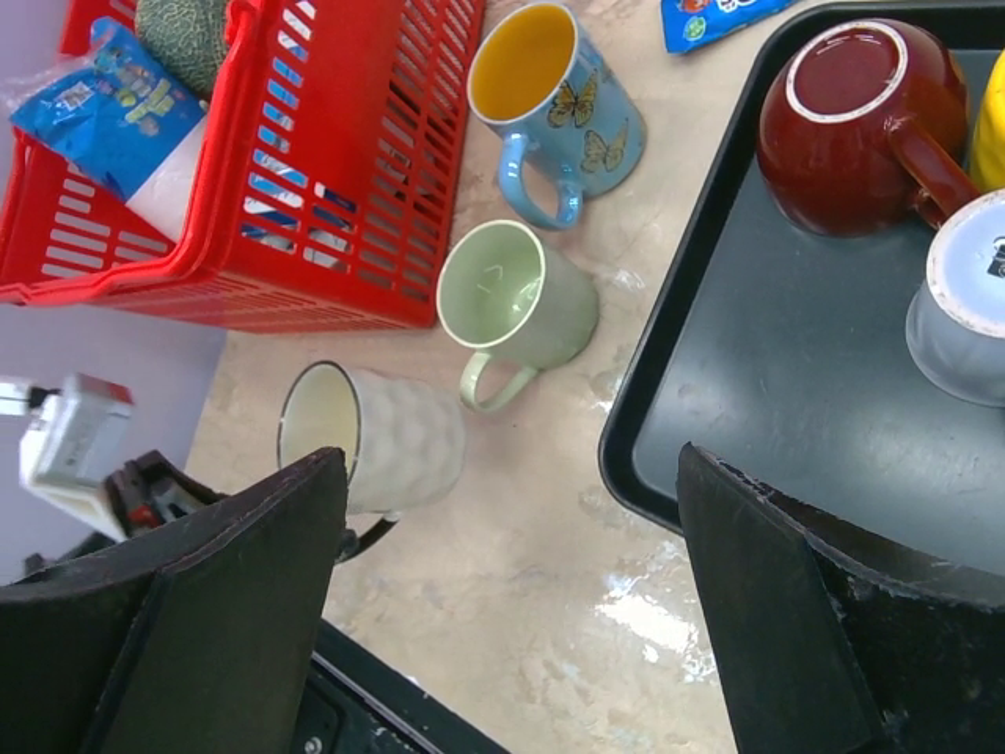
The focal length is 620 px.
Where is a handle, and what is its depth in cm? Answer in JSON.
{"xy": [518, 142], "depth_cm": 39.4}
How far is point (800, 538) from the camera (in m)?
0.088
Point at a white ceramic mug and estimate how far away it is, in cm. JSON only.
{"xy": [399, 432], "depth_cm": 34.1}
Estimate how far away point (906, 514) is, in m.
0.328
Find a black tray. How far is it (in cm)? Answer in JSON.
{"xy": [773, 362], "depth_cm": 38.2}
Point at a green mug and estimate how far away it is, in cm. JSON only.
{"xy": [514, 302], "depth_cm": 48.9}
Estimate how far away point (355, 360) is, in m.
0.592
